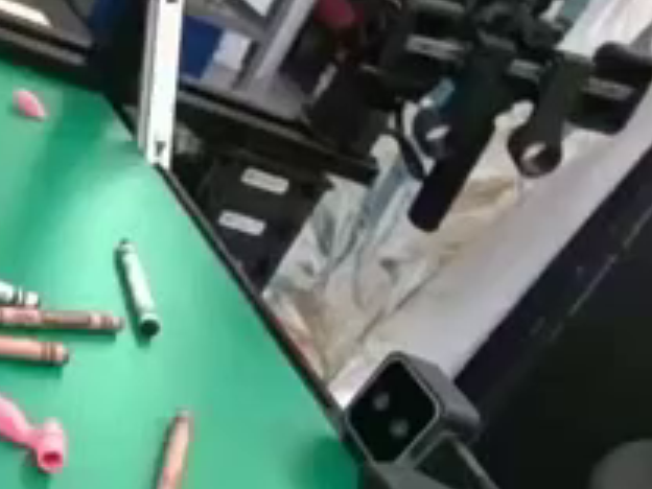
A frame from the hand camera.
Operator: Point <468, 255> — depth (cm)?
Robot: 210.1
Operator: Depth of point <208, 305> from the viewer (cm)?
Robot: 58.6
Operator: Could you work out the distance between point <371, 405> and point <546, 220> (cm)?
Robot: 152.1
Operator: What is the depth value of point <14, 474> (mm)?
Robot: 351
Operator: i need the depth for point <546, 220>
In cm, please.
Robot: 194.9
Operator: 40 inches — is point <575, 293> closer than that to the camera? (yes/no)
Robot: No
